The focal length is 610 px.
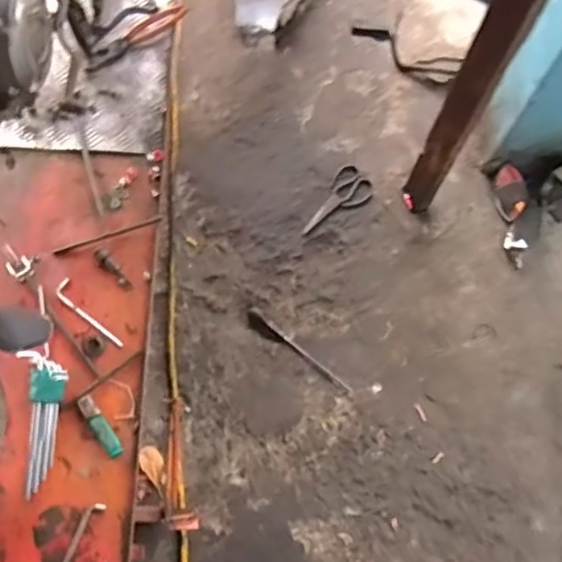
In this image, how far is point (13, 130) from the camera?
1.092m

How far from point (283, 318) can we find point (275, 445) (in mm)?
295

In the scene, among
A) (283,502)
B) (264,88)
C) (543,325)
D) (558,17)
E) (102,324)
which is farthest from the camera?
(264,88)

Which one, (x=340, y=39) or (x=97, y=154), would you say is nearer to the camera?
(x=97, y=154)

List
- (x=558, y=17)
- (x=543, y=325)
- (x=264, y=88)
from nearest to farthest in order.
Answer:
1. (x=558, y=17)
2. (x=543, y=325)
3. (x=264, y=88)

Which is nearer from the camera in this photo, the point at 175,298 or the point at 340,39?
the point at 175,298

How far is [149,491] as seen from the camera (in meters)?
1.303

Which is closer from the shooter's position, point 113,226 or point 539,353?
point 113,226

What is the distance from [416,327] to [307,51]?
0.773 metres

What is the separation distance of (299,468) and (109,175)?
744 millimetres

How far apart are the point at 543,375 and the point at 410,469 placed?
0.373 metres

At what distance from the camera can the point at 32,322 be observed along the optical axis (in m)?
0.763

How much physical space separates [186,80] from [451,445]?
115.2cm

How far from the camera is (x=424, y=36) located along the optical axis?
1680mm

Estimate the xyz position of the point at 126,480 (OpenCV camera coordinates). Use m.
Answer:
(-0.241, 0.311, 0.922)

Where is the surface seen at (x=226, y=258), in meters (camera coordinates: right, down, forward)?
(-0.135, -0.052, 1.491)

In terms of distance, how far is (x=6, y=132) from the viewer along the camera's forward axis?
3.578ft

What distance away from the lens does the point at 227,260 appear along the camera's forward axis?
4.886 feet

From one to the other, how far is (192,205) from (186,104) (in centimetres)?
26.3

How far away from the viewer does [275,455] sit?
1.346 metres

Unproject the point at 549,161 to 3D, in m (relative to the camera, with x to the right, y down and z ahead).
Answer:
(0.609, -0.269, 1.463)

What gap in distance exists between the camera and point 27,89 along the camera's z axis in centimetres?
78.6

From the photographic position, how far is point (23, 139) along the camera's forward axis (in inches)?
42.67
